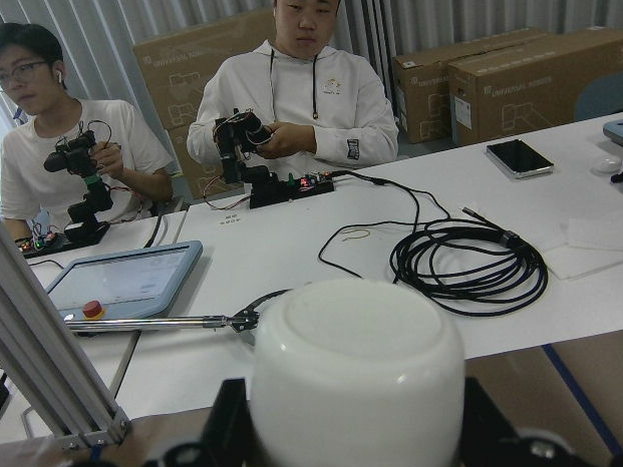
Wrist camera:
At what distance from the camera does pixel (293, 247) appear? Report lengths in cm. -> 89.1 cm
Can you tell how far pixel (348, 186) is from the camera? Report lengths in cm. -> 105.4 cm
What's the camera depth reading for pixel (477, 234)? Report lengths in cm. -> 78.2 cm
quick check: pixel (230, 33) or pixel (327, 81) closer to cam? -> pixel (327, 81)
